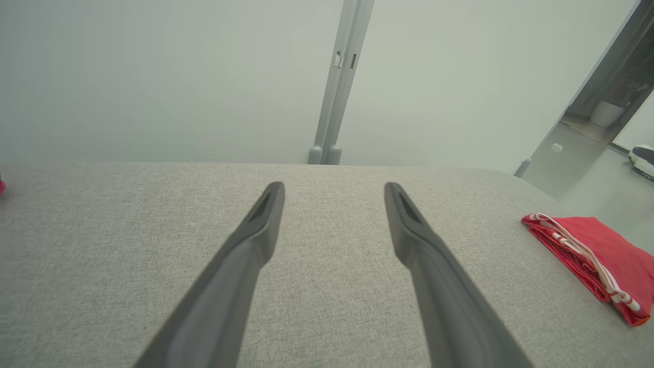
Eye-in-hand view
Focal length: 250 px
**Question:** Camera-to-spot at pixel (x=350, y=156) range?
A: 1332 millimetres
B: 801 millimetres
**Answer:** B

**Question:** How far does the camera sit from the spot at pixel (x=142, y=297)?
A: 264 millimetres
B: 181 millimetres
C: 385 millimetres
**Answer:** B

**Question:** depth of the spot at pixel (x=382, y=123)
A: 765 millimetres
B: 1681 millimetres
**Answer:** A

**Question:** How far away does the spot at pixel (x=483, y=229) sit from the point where this was shot?
A: 215 millimetres
B: 346 millimetres
**Answer:** B

**Question:** Of the spot at pixel (x=135, y=253) and the spot at pixel (x=563, y=142), which sits deeper in the scene?
A: the spot at pixel (x=135, y=253)
B: the spot at pixel (x=563, y=142)
**Answer:** B

